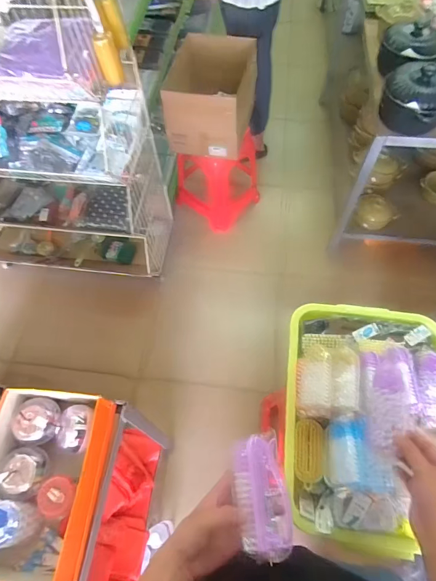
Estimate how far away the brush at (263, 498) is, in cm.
48.9
